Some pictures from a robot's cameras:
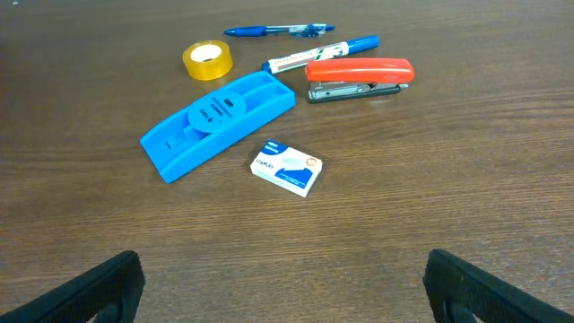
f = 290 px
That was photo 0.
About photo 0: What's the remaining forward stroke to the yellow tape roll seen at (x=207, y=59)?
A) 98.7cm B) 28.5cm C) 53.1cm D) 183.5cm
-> B
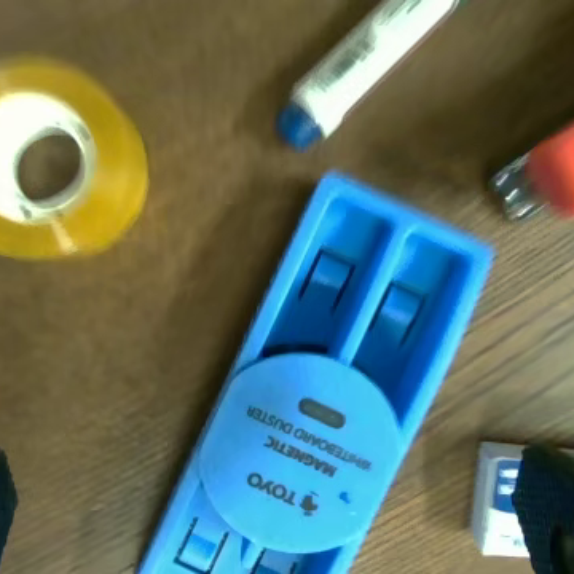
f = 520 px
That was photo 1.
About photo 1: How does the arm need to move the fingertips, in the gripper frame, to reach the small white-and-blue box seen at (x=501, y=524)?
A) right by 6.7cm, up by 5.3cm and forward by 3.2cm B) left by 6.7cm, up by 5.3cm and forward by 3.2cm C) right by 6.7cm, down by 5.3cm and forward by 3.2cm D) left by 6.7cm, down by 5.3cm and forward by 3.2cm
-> C
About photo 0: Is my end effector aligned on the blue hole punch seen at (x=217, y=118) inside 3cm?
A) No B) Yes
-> A
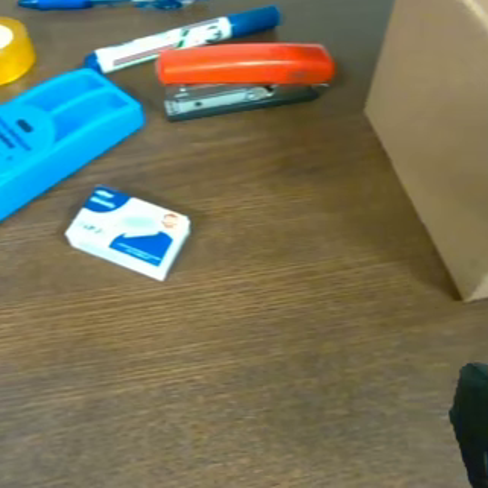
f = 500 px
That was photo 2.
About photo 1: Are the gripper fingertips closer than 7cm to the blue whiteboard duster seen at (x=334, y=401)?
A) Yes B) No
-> A
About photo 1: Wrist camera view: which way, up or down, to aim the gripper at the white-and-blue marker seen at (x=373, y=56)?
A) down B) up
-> B
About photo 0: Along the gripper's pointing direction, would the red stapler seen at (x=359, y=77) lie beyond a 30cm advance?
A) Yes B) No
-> B
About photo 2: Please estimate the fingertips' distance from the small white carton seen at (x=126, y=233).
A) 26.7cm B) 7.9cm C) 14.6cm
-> C
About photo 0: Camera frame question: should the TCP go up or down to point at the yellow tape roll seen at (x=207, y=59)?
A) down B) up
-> B
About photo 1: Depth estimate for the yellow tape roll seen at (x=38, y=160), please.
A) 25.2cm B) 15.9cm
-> B
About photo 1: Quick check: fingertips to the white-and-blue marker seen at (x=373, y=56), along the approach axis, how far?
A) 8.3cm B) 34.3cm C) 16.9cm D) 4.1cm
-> A
